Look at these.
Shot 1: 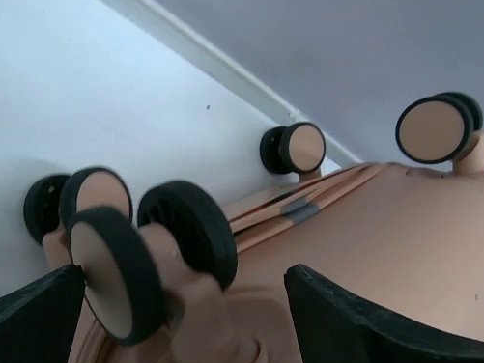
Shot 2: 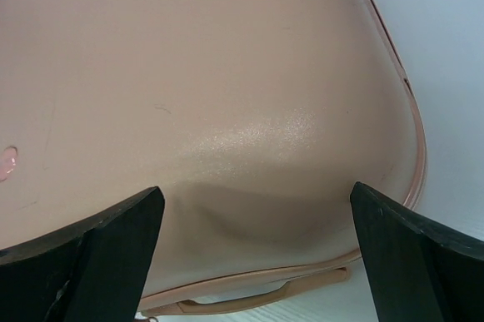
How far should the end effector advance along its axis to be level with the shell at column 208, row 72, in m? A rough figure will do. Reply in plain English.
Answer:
The fingertips would draw level with the shell at column 208, row 72 after a forward move of 0.08 m.
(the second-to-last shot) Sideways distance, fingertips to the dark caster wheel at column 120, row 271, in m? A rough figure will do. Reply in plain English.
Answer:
The side-to-side move that centers the gripper on the dark caster wheel at column 120, row 271 is 0.02 m to the left.
